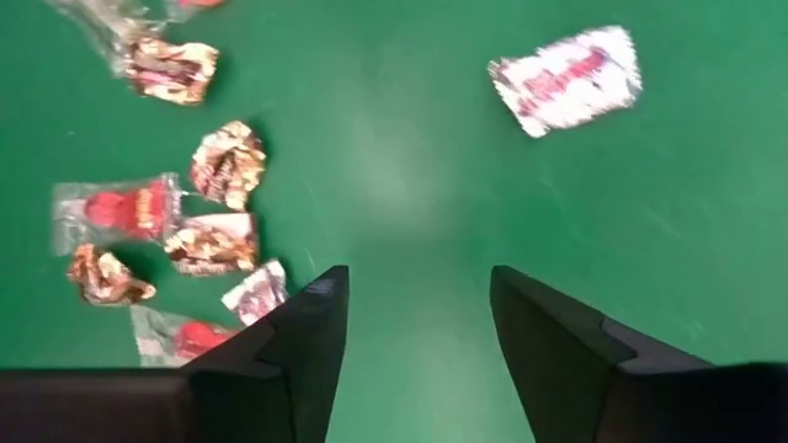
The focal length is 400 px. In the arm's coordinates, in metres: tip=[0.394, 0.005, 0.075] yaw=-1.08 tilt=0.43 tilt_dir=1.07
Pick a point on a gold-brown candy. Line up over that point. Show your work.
Gold-brown candy: at (111, 288)
Spot straight below the gripper: (456, 262)
Offset right in the image ≈ -0.167 m
Offset up in the image ≈ -0.016 m
Image right, in the arm's axes = (cos(yaw), sin(yaw)) = (cos(-1.08), sin(-1.08)) = (0.471, -0.882)
Image up, in the arm's axes = (-sin(yaw), cos(yaw)) = (0.882, 0.471)
Move = offset right · image right + offset up · image up = -0.167 · (0.471, -0.882) + (-0.016) · (0.882, 0.471) = (-0.093, 0.140) m
New position = tip + move = (0.394, 0.005) + (-0.093, 0.140) = (0.301, 0.145) m
Distance to move = √((-0.093)² + 0.140²) = 0.168 m
Lined up to begin with (within 0.02 m)? 0.168 ≥ 0.02, so no
